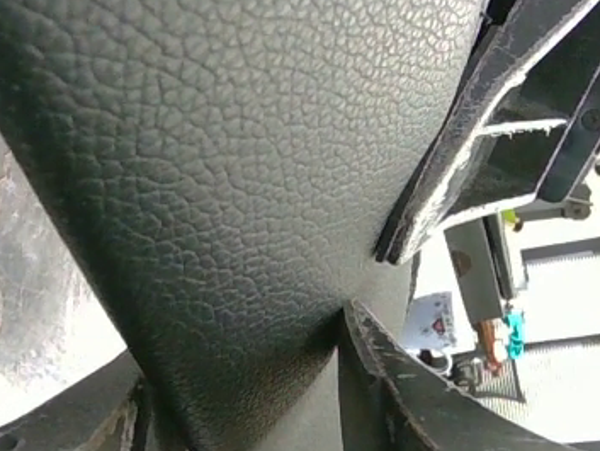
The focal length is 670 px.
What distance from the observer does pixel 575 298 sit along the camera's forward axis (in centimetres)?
388.3

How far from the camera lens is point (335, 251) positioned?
114 millimetres

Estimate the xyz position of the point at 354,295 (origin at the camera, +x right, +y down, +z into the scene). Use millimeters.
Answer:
(11, 14, 133)

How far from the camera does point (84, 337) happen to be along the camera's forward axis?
0.865 feet

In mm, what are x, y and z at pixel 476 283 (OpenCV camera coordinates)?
(245, 80, 936)

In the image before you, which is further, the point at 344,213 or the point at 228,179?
the point at 344,213

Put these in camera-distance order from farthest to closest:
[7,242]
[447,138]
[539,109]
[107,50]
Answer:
[7,242]
[539,109]
[447,138]
[107,50]

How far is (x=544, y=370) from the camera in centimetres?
388.0

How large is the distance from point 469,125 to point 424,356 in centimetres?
69.9

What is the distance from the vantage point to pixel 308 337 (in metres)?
0.122

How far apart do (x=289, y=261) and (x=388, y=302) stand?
2.51 inches

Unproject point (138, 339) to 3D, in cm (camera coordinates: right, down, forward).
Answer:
(-2.0, 1.4, 8.2)

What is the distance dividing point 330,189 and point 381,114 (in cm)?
1.5

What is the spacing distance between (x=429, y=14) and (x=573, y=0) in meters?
0.066

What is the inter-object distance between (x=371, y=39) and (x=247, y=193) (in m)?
0.028

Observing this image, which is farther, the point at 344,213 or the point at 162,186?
the point at 344,213

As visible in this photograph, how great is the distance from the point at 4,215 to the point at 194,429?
0.162 metres

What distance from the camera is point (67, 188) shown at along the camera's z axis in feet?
0.201

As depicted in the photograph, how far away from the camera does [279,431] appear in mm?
130

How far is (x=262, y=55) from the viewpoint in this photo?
2.91 inches

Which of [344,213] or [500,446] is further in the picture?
[344,213]

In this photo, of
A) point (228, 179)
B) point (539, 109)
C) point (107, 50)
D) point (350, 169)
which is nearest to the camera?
point (107, 50)

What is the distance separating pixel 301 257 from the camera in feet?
0.340
